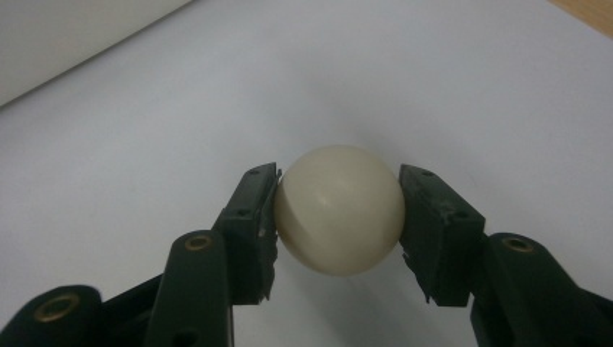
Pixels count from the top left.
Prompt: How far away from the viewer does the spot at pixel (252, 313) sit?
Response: Roughly 147 mm

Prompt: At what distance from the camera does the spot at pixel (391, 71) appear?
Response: Roughly 197 mm

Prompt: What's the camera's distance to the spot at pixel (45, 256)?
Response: Roughly 158 mm

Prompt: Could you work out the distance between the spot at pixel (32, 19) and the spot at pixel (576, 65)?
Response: Roughly 314 mm

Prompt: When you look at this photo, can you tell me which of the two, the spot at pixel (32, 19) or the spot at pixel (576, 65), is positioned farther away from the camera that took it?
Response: The spot at pixel (576, 65)

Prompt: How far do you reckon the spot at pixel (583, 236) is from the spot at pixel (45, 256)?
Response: Roughly 272 mm

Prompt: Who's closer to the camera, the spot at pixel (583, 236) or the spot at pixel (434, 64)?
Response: The spot at pixel (583, 236)

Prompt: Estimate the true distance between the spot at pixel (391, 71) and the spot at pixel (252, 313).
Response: Roughly 160 mm

